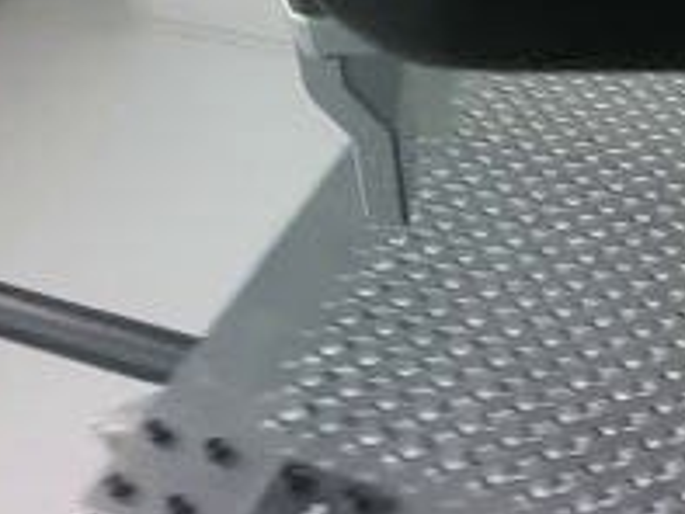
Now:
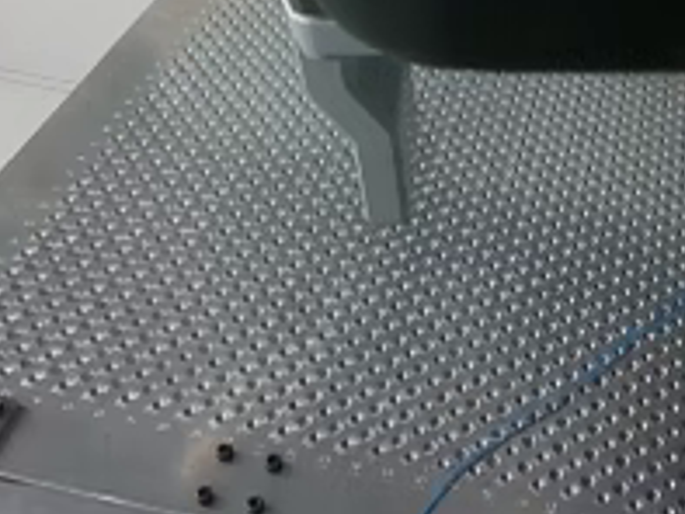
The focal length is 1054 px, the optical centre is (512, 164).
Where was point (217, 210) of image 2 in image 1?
[615, 209]
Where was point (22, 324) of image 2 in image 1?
[381, 370]
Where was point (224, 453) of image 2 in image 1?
out of view
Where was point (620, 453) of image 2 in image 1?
out of view
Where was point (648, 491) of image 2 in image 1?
out of view
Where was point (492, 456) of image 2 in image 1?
out of view
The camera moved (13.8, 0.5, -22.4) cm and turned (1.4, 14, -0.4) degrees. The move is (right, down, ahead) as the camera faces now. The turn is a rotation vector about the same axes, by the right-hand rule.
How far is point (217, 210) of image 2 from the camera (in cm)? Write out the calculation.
Match in image 1: (615, 209)
Lens distortion: small
Without the rotation = (615, 209) rotated by (-1.4, -14, 0.4) degrees = (356, 235)
Disparity in x = 356 − 217 = 139 px
Pixels from centre = 356 − 512 = -156 px
Depth = (focal length × move right − pixels from centre × move ahead) ÷ disparity = (1054 × 13.8 − (-156) × (-22.4)) ÷ 139 = (14545.2 − 3494.4) ÷ 139 = 11050.8 ÷ 139 = 79.5 cm
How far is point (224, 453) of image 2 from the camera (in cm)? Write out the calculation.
Match in image 1: out of view, so can't triangulate
Estimated depth ≈ 63.3 cm
